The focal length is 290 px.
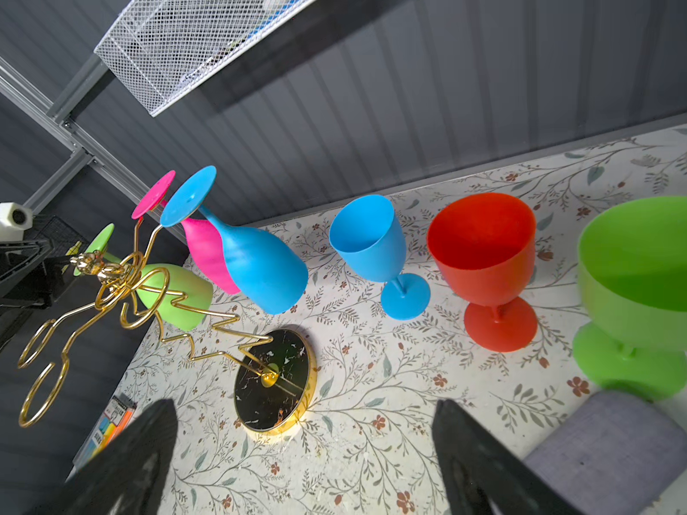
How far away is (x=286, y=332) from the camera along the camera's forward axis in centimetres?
50.3

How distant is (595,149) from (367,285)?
370 millimetres

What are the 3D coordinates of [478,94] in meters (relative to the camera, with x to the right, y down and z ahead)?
(0.202, -0.236, 0.471)

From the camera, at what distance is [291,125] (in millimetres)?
563

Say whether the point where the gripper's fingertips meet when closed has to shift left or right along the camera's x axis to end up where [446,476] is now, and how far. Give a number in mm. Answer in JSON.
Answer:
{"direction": "right", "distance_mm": 44}

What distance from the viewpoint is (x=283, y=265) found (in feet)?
1.107

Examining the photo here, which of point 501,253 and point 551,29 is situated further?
point 551,29

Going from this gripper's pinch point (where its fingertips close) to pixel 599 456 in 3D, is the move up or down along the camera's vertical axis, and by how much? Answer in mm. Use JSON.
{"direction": "down", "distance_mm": 99}

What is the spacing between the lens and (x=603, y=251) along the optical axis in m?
0.247

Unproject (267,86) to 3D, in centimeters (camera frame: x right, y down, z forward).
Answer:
(-14.2, -29.2, 50.7)

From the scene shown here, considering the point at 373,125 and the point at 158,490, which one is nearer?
the point at 158,490

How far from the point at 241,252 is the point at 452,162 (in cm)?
44.3

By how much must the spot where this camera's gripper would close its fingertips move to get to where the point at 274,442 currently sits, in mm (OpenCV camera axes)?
(-90, 207, 327)

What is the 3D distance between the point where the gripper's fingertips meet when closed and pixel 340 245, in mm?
278

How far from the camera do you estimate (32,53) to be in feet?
1.696

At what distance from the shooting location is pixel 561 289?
379 mm

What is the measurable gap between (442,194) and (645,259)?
1.021 feet

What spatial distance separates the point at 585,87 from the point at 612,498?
45.6 centimetres

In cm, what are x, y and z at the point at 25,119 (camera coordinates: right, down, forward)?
(-76.5, -31.2, 59.0)

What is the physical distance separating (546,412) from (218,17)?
0.570 m

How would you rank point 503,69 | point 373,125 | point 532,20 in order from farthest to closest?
point 373,125, point 503,69, point 532,20

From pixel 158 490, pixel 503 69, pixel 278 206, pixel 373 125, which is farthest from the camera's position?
pixel 278 206

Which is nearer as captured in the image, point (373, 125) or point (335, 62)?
point (335, 62)

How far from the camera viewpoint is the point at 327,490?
0.360 meters

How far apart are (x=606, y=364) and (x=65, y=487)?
1.357ft

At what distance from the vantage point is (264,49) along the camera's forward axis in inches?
17.96

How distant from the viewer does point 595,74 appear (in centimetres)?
43.3
